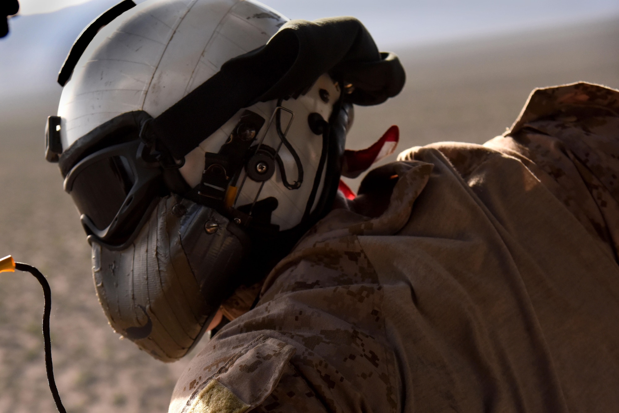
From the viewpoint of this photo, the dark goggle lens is 86.4 centimeters away.
